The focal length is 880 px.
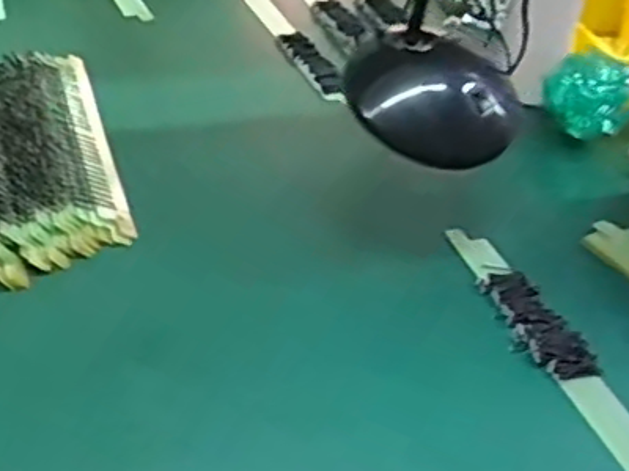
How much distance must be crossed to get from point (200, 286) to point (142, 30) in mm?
446

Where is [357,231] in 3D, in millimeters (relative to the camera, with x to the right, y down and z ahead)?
(36, -3, 726)

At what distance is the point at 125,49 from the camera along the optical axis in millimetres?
984

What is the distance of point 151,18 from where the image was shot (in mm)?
1007

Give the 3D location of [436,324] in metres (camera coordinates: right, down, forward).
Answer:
(0.089, 0.065, 0.641)

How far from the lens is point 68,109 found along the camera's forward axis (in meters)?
0.809

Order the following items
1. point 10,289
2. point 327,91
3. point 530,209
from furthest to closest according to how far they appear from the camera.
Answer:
point 327,91 > point 530,209 > point 10,289

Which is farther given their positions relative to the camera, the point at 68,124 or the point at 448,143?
the point at 68,124

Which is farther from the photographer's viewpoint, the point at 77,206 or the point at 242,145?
the point at 242,145

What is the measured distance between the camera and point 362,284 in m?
0.673

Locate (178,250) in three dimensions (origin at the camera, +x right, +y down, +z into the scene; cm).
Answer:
(-10.6, 1.2, 68.5)

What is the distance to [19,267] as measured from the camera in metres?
0.633

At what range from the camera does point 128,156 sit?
29.81 inches

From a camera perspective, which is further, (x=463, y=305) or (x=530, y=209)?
(x=530, y=209)

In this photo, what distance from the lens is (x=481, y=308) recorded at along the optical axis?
2.114ft

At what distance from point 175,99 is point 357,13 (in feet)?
0.849

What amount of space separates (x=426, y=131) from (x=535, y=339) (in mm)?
166

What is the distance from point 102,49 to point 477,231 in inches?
19.87

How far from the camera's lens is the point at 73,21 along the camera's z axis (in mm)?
1037

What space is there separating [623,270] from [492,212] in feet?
0.369

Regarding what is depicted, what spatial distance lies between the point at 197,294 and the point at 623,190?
0.399 m

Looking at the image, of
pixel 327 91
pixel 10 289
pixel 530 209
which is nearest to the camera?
pixel 10 289

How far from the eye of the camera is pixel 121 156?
0.758 meters
